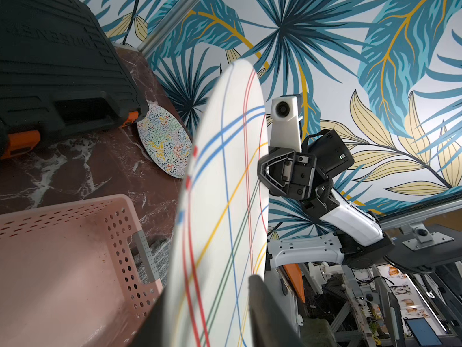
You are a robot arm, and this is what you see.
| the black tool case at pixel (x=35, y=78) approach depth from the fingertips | 25.6 cm |
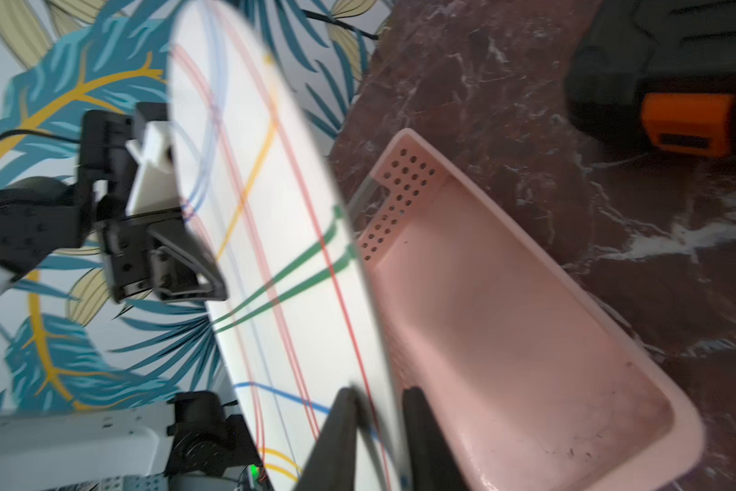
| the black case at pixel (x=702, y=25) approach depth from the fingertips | 12.7 cm |
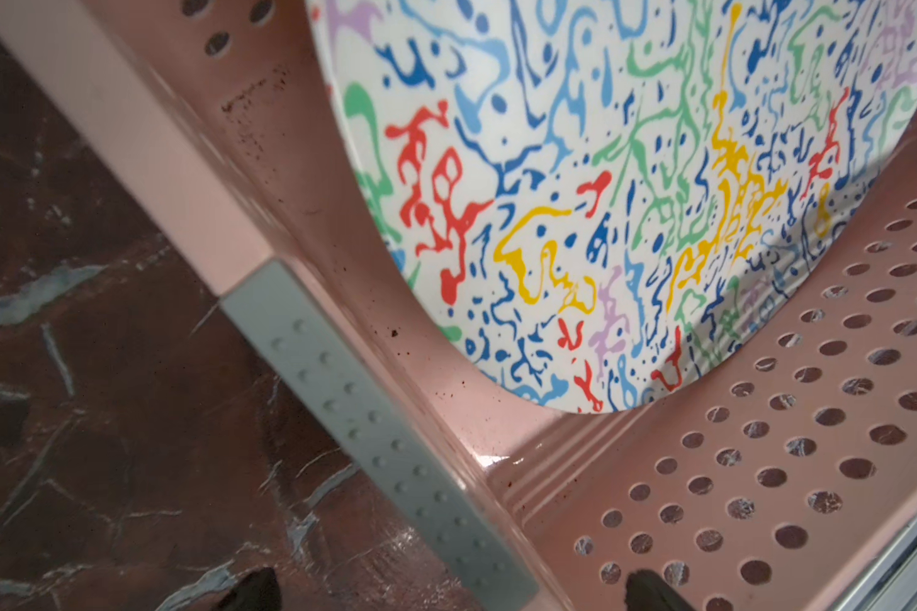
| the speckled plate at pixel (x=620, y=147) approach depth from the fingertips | 7.5 cm |
